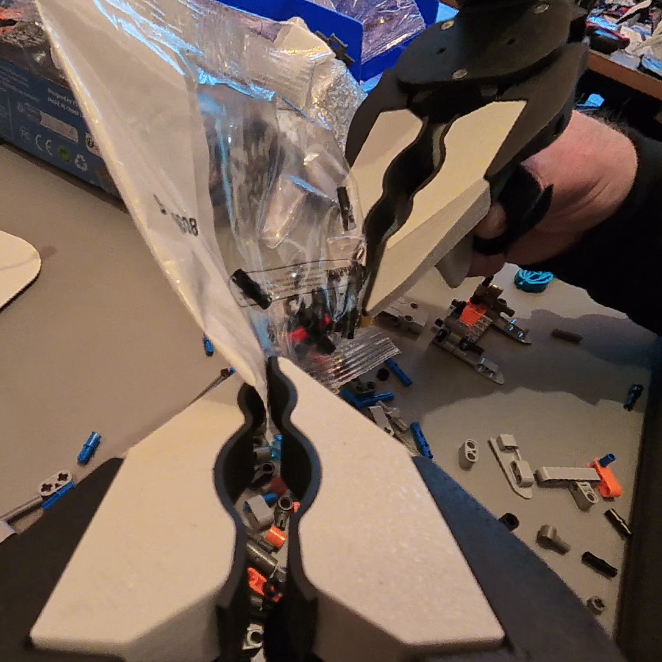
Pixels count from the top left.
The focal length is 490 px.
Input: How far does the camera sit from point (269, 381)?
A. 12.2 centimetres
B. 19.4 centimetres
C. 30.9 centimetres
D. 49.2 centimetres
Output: A
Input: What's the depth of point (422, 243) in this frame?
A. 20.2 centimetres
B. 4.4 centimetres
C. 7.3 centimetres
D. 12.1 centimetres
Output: A
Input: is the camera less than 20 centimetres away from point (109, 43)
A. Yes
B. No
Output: A
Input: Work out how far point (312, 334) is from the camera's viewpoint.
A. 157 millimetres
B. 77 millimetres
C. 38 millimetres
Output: A
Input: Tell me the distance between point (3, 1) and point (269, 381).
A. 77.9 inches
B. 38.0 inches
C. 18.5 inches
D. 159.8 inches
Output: C
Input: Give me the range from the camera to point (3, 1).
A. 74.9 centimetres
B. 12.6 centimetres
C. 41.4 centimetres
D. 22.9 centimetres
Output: C
